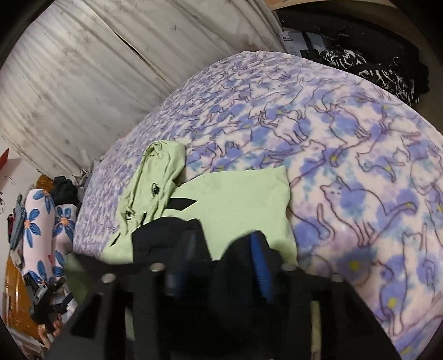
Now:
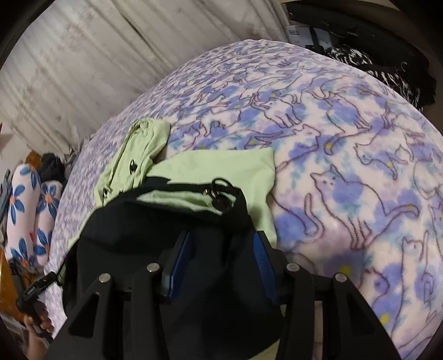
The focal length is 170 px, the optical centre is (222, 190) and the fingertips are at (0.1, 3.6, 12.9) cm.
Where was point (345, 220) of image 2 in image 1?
[352, 223]
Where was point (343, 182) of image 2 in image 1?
[348, 190]
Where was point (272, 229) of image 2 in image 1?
[292, 237]
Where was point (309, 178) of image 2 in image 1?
[319, 190]
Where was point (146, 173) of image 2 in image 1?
[170, 195]
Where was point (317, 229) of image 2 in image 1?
[329, 233]
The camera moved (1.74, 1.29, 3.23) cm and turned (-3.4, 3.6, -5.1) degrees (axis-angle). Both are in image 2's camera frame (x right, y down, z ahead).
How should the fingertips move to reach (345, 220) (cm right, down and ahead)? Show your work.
In image 1: (352, 223)
Lens distortion: too large to triangulate
Depth ≈ 13.6 cm
Right of the camera ≈ 12.4 cm
Down from the camera ≈ 3.0 cm
Offset = (right, down, depth) − fingertips = (12.4, 3.0, 13.6) − (0.1, 3.6, 12.9) = (12.3, -0.6, 0.7) cm
Would the fingertips close on that exact spot? no
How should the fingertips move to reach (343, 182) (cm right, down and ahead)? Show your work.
In image 1: (348, 190)
Lens distortion: too large to triangulate
Depth ≈ 15.7 cm
Right of the camera ≈ 13.8 cm
Down from the camera ≈ -0.9 cm
Offset = (right, down, depth) − fingertips = (13.8, -0.9, 15.7) − (0.1, 3.6, 12.9) = (13.7, -4.5, 2.8) cm
Would the fingertips close on that exact spot? no
